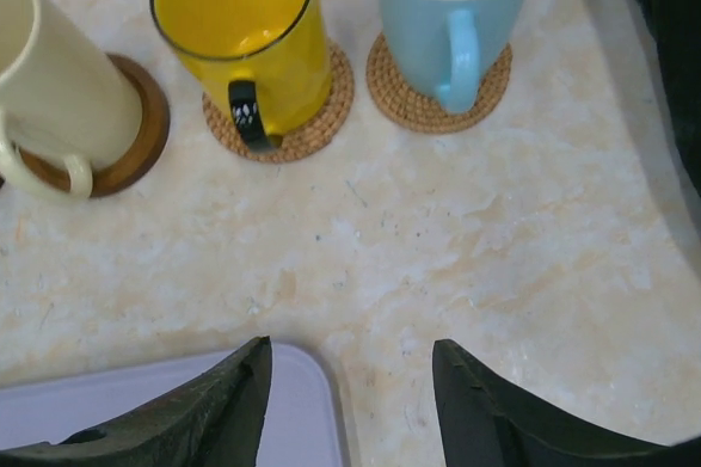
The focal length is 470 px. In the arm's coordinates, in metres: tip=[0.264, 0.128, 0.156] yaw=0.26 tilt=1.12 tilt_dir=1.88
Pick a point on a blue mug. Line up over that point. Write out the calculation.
Blue mug: pixel (444, 41)
Where the gripper would land: (382, 376)
Offset right in the picture ~ 0.039 m
Offset up in the picture ~ 0.162 m
Picture right, in the arm's axes = (cos(yaw), sin(yaw)) = (cos(0.26), sin(0.26)) = (0.966, 0.257)
Picture up, in the arm's axes = (-sin(yaw), cos(yaw)) = (-0.257, 0.966)
Move = offset right * picture right + offset up * picture up = 0.039 * (0.966, 0.257) + 0.162 * (-0.257, 0.966) = (-0.004, 0.167) m
Goal = tip + move = (0.264, 0.128) + (-0.004, 0.167) = (0.260, 0.295) m
Length of the move = sqrt((-0.004)**2 + 0.167**2) = 0.167 m
Lined up already (within 0.02 m)? 0.167 >= 0.02, so no
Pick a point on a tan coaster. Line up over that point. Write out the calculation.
Tan coaster: pixel (413, 110)
Where the gripper would land: (382, 376)
Offset right in the picture ~ 0.024 m
Offset up in the picture ~ 0.175 m
Picture right, in the arm's axes = (cos(yaw), sin(yaw)) = (cos(0.26), sin(0.26)) = (0.966, 0.257)
Picture up, in the arm's axes = (-sin(yaw), cos(yaw)) = (-0.257, 0.966)
Move = offset right * picture right + offset up * picture up = 0.024 * (0.966, 0.257) + 0.175 * (-0.257, 0.966) = (-0.022, 0.175) m
Goal = tip + move = (0.264, 0.128) + (-0.022, 0.175) = (0.242, 0.303) m
Length of the move = sqrt((-0.022)**2 + 0.175**2) = 0.176 m
Lined up already (within 0.02 m)? 0.176 >= 0.02, so no
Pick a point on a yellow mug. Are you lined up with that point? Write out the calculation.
Yellow mug: pixel (257, 53)
Where the gripper would land: (382, 376)
Offset right in the picture ~ -0.054 m
Offset up in the picture ~ 0.154 m
Picture right, in the arm's axes = (cos(yaw), sin(yaw)) = (cos(0.26), sin(0.26)) = (0.966, 0.257)
Picture up, in the arm's axes = (-sin(yaw), cos(yaw)) = (-0.257, 0.966)
Move = offset right * picture right + offset up * picture up = -0.054 * (0.966, 0.257) + 0.154 * (-0.257, 0.966) = (-0.092, 0.135) m
Goal = tip + move = (0.264, 0.128) + (-0.092, 0.135) = (0.172, 0.263) m
Length of the move = sqrt((-0.092)**2 + 0.135**2) = 0.163 m
Lined up (within 0.02 m)? 0.163 >= 0.02, so no
